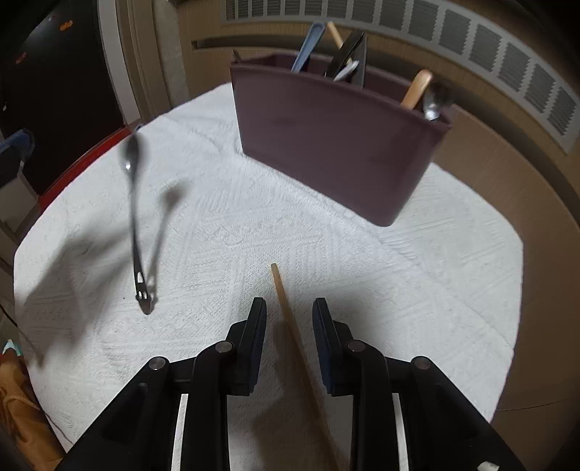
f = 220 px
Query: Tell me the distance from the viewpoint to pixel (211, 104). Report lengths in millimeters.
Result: 309mm
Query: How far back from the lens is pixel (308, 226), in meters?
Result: 0.178m
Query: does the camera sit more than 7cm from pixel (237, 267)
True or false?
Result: true
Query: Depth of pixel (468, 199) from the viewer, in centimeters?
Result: 20.5cm
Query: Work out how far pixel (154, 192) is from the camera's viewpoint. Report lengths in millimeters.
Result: 199mm
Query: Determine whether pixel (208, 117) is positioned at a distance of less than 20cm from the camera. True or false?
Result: false
